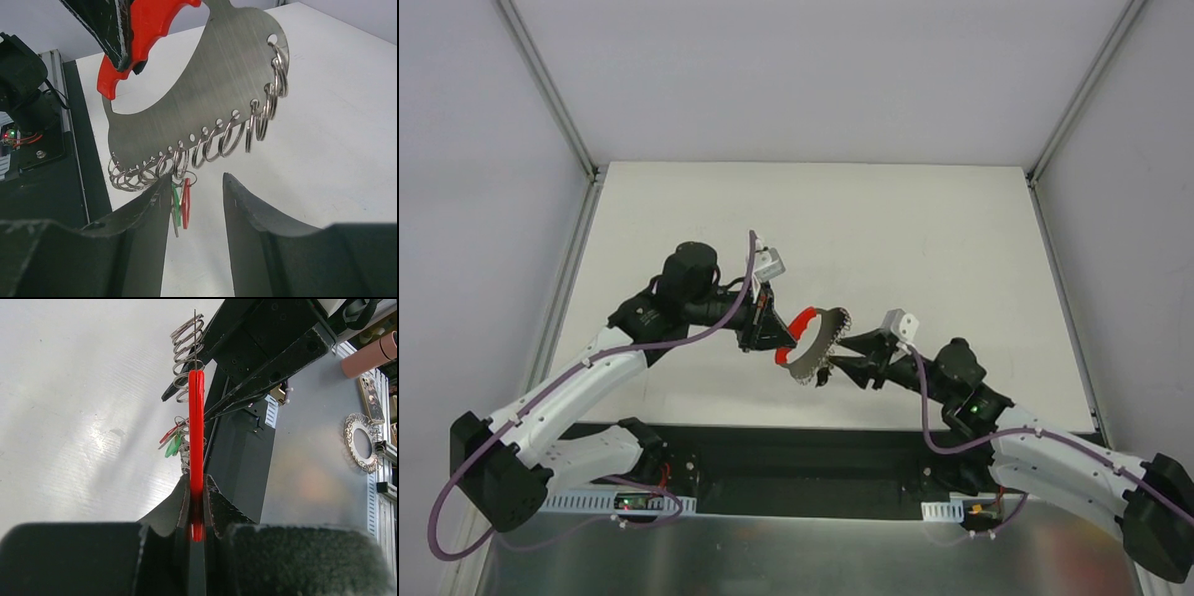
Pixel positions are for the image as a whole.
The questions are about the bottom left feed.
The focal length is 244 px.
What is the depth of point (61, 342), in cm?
34.1
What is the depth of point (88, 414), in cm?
33.8
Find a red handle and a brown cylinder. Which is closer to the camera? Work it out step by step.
Red handle: at (196, 422), depth ≈ 10.4 cm
Brown cylinder: at (378, 355), depth ≈ 61.8 cm
Compare the depths: 10.4 < 61.8
Closer to the camera: red handle
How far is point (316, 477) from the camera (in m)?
0.535
